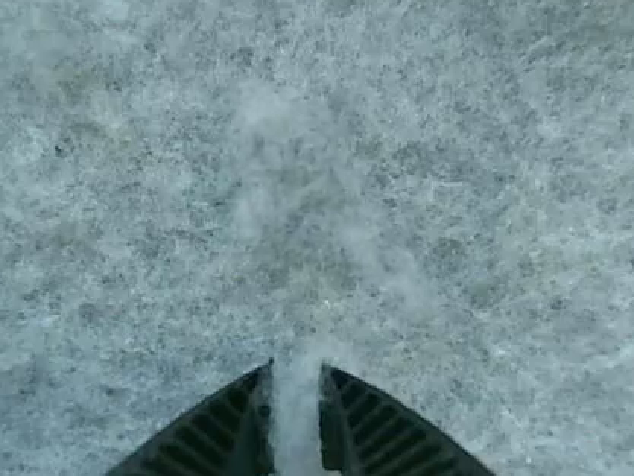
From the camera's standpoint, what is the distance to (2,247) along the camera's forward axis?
5.65 inches

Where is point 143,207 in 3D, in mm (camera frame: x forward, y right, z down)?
(142, -36, -6)

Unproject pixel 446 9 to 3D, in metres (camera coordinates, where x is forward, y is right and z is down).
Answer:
(0.142, 0.026, -0.046)

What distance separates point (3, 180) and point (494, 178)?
10.1 cm

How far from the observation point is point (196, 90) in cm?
14.4

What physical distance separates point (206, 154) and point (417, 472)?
78 mm

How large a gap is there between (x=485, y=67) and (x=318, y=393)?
7.3cm

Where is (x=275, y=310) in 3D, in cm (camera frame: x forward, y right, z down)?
(13.7, -0.8, 1.5)

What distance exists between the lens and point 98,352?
139mm

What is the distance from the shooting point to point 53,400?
13.9 centimetres

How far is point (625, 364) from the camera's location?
0.425 ft

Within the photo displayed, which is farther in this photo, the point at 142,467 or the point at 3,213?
the point at 3,213

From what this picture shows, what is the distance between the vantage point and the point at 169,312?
13.9 centimetres

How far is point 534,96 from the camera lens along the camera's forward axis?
0.138 metres

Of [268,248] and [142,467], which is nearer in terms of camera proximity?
[142,467]

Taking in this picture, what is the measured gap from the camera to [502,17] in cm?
14.1

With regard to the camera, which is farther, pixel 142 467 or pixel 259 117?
pixel 259 117

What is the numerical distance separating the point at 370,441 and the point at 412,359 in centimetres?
3.1

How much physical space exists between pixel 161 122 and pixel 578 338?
94 millimetres

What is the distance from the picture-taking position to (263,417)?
0.119 meters

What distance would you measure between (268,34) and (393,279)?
2.22 inches
